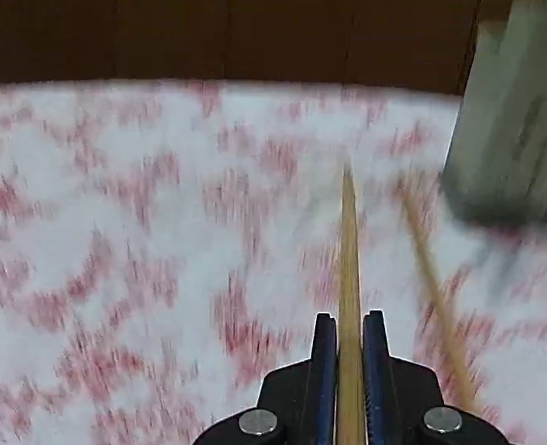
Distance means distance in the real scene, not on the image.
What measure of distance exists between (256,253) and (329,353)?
0.522 ft

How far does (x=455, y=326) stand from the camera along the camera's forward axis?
8.75 inches

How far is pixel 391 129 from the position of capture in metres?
0.348

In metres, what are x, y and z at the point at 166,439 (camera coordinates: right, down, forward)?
(-0.047, 0.090, 0.182)

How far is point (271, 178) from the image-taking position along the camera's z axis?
304 millimetres

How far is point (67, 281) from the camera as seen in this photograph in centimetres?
23.9

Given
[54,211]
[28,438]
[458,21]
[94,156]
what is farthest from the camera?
[458,21]

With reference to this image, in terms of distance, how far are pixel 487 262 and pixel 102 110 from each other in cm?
30.3

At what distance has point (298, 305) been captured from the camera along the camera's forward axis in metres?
0.233

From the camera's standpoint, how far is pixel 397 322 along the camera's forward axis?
0.225 m

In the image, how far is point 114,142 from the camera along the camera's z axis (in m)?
0.328

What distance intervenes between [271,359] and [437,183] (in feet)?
0.551

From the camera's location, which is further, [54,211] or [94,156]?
[94,156]

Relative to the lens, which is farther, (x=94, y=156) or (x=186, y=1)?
(x=186, y=1)

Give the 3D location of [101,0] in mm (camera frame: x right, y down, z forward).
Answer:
(-558, -672, 1305)

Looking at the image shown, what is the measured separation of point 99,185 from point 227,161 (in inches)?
3.39

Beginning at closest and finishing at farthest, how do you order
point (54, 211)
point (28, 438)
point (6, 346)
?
point (28, 438), point (6, 346), point (54, 211)

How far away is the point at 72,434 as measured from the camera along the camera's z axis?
18.0 centimetres

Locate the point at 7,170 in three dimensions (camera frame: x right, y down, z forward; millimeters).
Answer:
(-194, -35, 305)

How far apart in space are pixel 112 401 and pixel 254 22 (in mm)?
1338

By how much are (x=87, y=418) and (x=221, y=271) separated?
4.03 inches

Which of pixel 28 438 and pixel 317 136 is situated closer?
pixel 28 438

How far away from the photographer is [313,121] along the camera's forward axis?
352 millimetres
